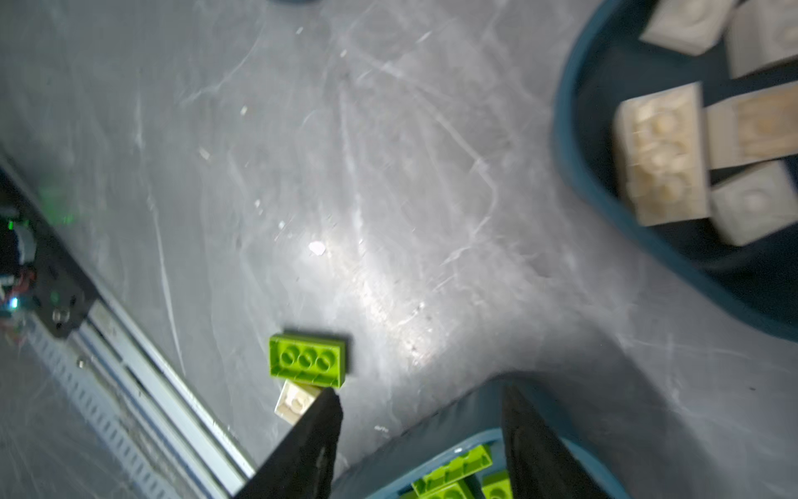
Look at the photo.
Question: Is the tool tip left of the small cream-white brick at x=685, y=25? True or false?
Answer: True

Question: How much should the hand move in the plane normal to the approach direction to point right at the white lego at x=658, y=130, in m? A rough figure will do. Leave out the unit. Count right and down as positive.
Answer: (0.13, -0.07)

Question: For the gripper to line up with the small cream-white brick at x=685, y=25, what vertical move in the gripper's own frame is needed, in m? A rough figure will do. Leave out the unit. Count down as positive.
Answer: -0.12

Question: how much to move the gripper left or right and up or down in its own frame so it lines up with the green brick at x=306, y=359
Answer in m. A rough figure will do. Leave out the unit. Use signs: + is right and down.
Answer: (-0.09, 0.10)

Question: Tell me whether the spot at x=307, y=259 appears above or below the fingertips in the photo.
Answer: Above

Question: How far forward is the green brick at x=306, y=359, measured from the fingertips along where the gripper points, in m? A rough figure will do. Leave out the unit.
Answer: 0.10

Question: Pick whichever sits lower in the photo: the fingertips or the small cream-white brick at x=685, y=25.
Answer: The fingertips

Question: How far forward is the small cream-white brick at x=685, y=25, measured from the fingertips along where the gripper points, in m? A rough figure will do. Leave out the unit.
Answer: 0.12

